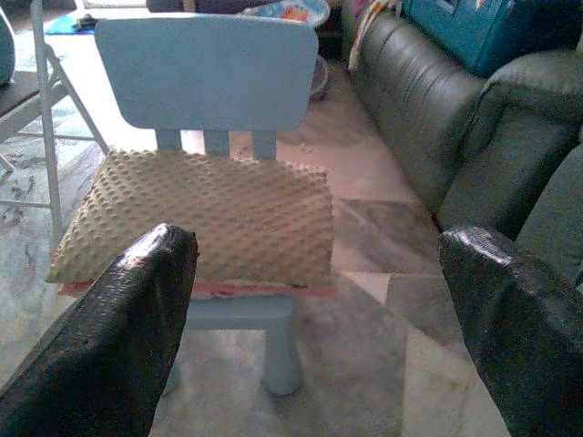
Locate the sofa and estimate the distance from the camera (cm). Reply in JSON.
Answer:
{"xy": [473, 137], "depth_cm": 87.9}

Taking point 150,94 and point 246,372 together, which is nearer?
point 150,94

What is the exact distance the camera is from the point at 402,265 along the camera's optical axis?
1.05 meters

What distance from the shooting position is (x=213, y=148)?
69.3cm

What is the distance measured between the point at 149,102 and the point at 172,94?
0.04m

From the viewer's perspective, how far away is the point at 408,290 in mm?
994

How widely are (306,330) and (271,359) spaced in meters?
0.17

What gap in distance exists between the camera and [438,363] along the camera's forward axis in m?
0.87

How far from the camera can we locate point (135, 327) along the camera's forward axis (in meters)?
0.07

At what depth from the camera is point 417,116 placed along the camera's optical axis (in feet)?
3.43

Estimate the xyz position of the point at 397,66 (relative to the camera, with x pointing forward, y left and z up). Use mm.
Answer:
(1167, -330, 477)

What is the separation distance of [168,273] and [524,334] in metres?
0.07

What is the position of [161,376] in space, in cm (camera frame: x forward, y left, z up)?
(7.8, 2.8, -3.4)

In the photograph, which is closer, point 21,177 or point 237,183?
point 237,183

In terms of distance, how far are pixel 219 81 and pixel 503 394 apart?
25.02 inches

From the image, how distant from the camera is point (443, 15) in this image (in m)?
1.04

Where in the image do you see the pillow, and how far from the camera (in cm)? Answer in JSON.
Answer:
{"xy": [200, 214], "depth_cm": 58.1}

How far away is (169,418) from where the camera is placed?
0.76 metres

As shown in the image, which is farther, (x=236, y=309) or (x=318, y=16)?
(x=318, y=16)
